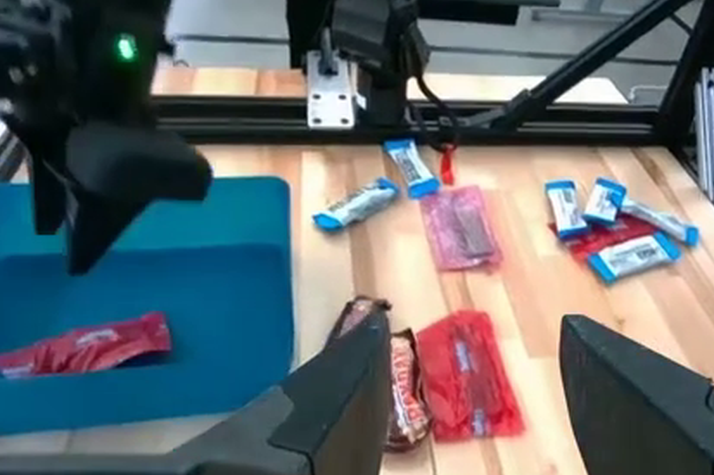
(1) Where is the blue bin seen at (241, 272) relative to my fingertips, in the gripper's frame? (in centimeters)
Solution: 16.8 centimetres left, then 13.1 centimetres down, then 33.7 centimetres forward
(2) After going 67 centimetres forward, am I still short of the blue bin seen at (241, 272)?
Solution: nope
